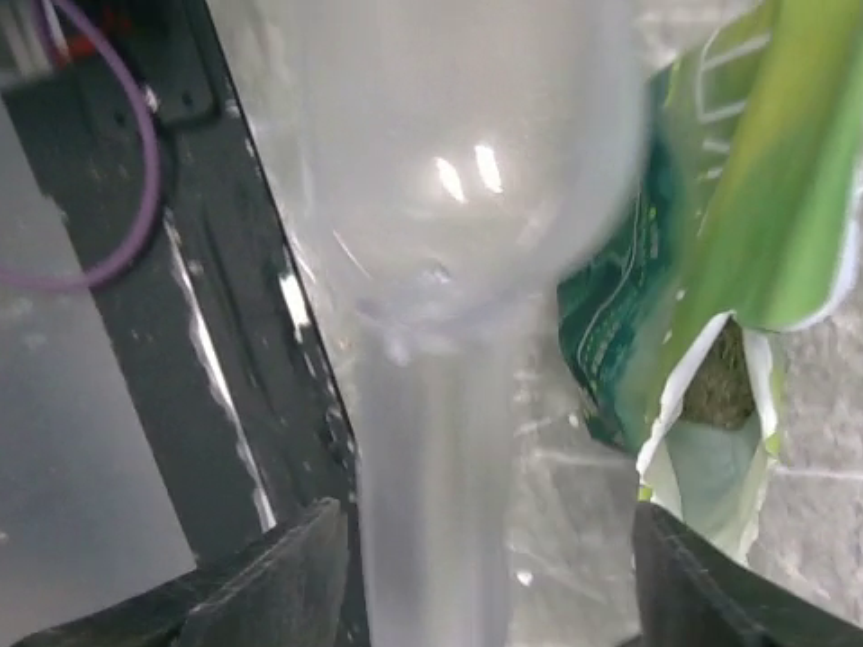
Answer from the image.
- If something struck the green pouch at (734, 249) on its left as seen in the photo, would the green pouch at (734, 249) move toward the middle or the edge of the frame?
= the edge
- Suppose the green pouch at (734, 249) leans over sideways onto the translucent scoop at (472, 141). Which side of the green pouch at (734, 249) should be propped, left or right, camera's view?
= left
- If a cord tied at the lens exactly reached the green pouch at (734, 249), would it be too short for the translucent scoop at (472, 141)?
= no
